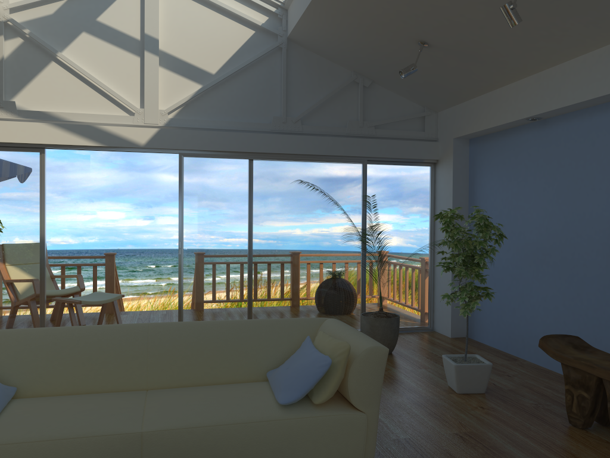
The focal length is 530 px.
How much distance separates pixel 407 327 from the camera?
20.3ft

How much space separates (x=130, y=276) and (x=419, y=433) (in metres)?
9.56

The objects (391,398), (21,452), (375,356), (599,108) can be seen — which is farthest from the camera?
(599,108)

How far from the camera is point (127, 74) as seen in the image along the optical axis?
5.33 meters

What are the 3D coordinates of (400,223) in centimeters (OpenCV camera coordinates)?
(110, -6, 613)

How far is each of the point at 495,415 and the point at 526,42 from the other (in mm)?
2791

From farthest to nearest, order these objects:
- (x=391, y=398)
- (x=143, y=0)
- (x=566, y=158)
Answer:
(x=143, y=0) → (x=566, y=158) → (x=391, y=398)

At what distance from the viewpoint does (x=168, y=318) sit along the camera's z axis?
22.5ft

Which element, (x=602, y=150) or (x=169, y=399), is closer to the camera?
(x=169, y=399)

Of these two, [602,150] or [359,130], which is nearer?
[602,150]

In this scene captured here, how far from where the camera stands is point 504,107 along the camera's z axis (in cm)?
492

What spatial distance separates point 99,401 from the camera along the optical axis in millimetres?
2703

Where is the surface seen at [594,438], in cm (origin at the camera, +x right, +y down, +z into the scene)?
(173, 125, 315)

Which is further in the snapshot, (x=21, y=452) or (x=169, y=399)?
(x=169, y=399)

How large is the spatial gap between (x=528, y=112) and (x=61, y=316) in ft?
16.8

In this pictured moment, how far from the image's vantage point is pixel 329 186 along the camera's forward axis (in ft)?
19.2

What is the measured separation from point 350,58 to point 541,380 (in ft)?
11.8

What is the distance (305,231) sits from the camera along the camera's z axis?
580 cm

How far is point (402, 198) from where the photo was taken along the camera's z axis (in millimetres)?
6133

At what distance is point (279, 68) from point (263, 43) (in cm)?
31

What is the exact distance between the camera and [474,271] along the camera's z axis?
12.9 ft

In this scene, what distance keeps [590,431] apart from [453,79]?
3337 mm

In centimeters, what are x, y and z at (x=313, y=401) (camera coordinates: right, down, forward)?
(4, 86, 264)
